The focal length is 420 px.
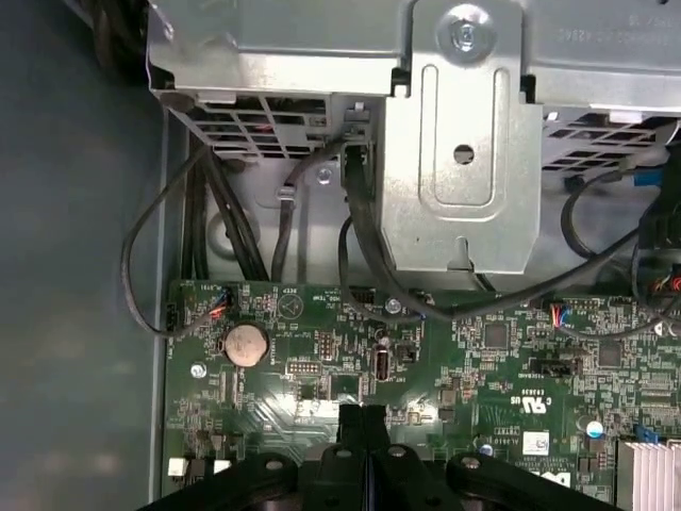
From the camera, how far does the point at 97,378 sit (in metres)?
0.151

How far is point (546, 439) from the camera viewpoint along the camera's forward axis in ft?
0.684

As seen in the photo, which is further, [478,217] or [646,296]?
[646,296]

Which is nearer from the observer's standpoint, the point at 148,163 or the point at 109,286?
the point at 109,286

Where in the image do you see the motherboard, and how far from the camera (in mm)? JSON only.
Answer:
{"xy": [479, 362], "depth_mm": 209}

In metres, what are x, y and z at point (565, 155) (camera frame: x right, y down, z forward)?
(0.102, -0.047, 0.188)

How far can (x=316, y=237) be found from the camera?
0.223 metres

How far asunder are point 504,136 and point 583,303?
12.4 centimetres

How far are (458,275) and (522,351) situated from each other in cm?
4.9

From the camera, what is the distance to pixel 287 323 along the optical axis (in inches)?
8.18

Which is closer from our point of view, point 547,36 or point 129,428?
point 547,36

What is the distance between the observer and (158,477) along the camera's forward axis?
0.203 m

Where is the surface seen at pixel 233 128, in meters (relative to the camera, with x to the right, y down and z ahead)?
(-0.042, -0.053, 0.168)

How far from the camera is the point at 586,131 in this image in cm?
15.3

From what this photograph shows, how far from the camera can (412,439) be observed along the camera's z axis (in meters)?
0.208

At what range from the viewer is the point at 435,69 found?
12.7 cm

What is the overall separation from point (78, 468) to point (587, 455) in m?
0.225

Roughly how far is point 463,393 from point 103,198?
18.0 centimetres
